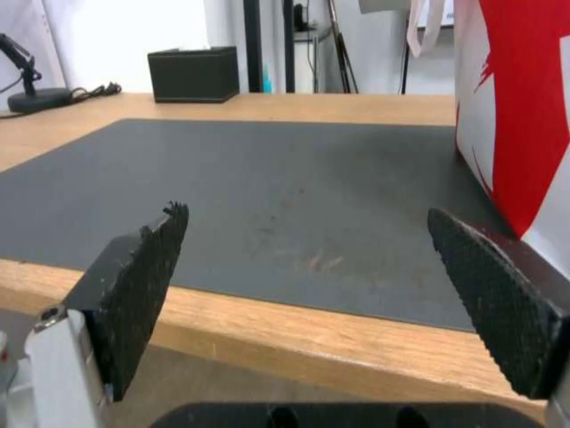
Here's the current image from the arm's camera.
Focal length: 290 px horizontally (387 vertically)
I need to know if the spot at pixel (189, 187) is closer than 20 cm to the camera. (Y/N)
N.
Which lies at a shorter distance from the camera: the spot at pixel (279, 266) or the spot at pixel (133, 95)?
spot at pixel (279, 266)
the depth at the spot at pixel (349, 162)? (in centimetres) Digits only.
41.4
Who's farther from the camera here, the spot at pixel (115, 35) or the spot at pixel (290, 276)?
spot at pixel (115, 35)
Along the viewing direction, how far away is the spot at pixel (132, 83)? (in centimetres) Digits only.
92.1
